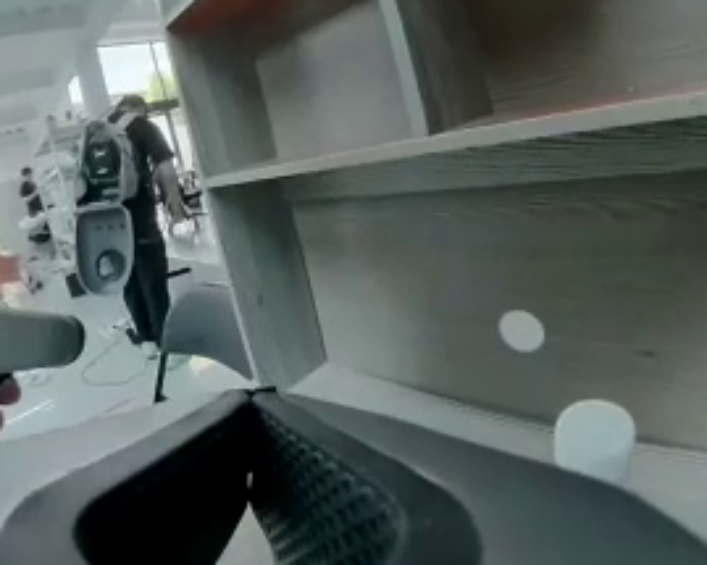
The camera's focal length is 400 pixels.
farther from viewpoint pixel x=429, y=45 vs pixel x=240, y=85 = pixel x=240, y=85
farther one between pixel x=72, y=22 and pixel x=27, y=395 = pixel x=72, y=22
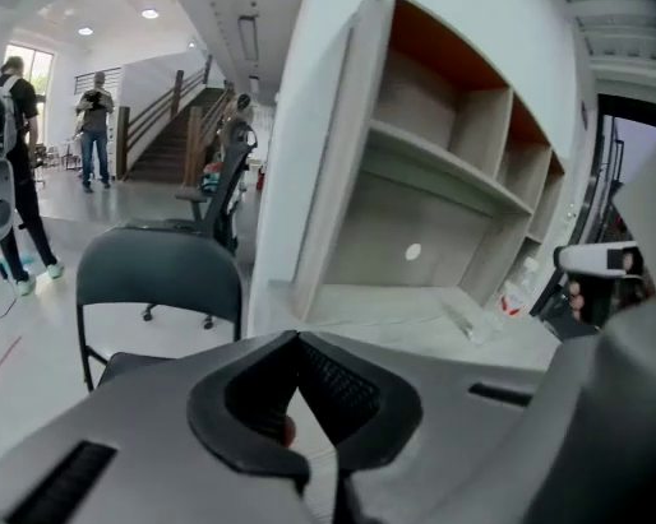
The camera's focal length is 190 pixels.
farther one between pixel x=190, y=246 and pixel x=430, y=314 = pixel x=430, y=314
